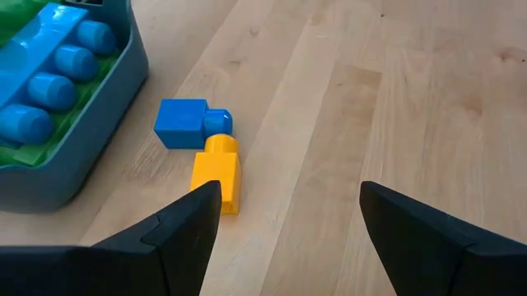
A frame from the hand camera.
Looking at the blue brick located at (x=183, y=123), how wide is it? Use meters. Close to 0.04 m.
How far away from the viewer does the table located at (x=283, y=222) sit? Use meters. That's 0.20 m.
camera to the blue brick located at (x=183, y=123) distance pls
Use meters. The depth is 0.21 m.
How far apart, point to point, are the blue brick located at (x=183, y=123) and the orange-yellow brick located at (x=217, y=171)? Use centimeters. Around 5 cm.
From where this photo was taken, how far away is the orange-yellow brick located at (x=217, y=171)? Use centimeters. I'd say 19 cm.
